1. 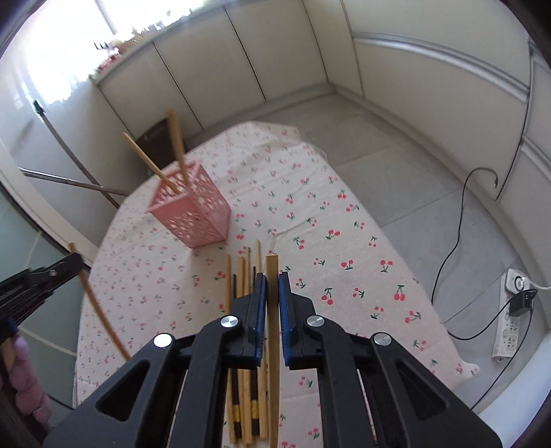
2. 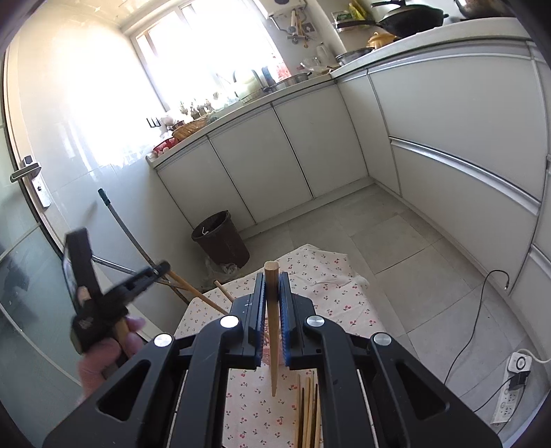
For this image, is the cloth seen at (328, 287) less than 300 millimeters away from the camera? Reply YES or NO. NO
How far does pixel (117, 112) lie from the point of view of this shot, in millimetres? approx. 905 millimeters
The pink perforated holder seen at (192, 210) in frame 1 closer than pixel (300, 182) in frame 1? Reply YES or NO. YES
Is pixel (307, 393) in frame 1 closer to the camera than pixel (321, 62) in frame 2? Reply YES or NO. YES
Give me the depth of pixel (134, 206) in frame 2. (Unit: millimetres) approx. 886 millimeters
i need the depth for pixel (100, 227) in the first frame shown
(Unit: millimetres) approx. 623 millimeters
